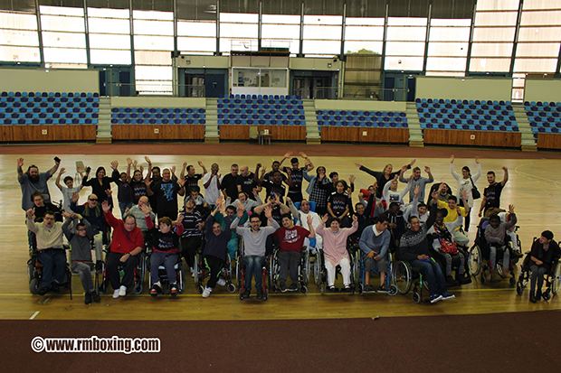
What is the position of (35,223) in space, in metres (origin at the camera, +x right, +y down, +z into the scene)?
(-3.97, 0.60, 6.63)

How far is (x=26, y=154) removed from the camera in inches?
842

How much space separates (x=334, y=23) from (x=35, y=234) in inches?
1255

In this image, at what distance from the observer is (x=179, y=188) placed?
29.1ft

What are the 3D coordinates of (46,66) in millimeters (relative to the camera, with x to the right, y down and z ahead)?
(-18027, -9275, 31531)

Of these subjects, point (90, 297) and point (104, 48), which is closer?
point (90, 297)

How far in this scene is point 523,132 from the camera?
29.3 meters

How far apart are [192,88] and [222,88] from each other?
3.44 meters

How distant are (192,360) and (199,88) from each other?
28584 millimetres

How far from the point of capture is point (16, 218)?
10648 mm

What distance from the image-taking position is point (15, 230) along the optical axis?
9.66m

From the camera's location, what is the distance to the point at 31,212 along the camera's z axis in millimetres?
6578

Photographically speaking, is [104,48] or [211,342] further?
[104,48]

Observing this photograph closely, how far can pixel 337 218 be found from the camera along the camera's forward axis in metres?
7.69

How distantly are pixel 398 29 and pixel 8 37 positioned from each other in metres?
30.4

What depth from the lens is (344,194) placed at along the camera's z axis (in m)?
8.23

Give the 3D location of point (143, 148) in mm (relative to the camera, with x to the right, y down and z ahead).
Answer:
(-8377, -2322, 25000)

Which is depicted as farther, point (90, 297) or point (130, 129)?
point (130, 129)

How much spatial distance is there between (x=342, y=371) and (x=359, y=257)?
247 cm

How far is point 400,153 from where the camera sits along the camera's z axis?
1001 inches

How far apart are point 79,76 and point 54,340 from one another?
94.3 ft

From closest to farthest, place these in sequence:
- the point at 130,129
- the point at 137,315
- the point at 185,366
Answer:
the point at 185,366
the point at 137,315
the point at 130,129

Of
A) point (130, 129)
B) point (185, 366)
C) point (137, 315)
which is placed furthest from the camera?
point (130, 129)
